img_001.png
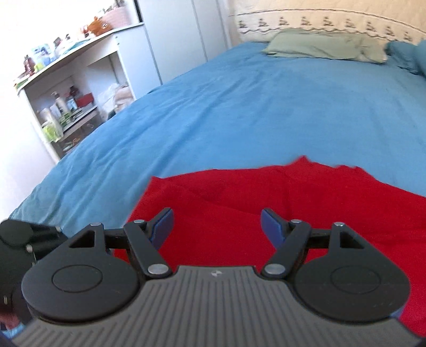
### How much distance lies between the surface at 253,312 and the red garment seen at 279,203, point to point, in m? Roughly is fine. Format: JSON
{"estimate_m": 0.17}

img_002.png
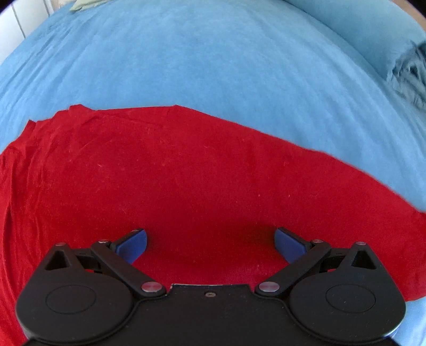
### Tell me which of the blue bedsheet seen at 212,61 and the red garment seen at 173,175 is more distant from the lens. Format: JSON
{"estimate": "blue bedsheet"}

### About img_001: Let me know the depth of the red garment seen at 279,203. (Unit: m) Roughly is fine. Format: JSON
{"estimate_m": 0.20}

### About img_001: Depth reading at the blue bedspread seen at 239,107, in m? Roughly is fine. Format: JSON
{"estimate_m": 0.41}

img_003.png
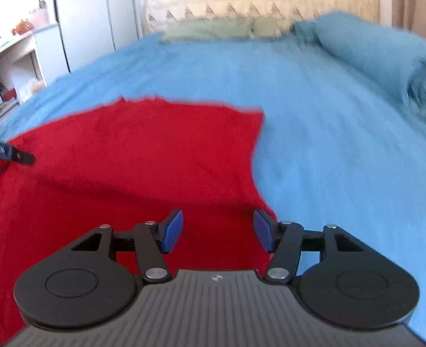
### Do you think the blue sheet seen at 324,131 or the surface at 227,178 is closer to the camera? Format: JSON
{"estimate": "surface at 227,178"}

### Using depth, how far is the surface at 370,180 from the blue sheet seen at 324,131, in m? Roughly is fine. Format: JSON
{"estimate_m": 0.09}

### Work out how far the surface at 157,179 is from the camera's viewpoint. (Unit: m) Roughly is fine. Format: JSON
{"estimate_m": 0.17}

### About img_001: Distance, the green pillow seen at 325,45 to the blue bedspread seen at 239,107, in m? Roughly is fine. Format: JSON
{"estimate_m": 0.69}

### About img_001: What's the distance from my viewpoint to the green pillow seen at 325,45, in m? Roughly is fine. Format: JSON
{"estimate_m": 0.69}

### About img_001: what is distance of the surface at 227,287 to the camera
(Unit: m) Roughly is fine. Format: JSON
{"estimate_m": 0.05}

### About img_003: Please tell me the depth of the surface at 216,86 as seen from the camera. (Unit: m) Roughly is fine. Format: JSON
{"estimate_m": 0.37}

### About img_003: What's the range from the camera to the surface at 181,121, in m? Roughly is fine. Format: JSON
{"estimate_m": 0.23}

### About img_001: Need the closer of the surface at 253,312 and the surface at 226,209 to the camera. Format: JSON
{"estimate": "surface at 253,312"}

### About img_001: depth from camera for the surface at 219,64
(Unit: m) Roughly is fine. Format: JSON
{"estimate_m": 0.82}

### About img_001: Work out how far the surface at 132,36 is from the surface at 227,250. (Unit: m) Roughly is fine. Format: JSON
{"estimate_m": 0.96}

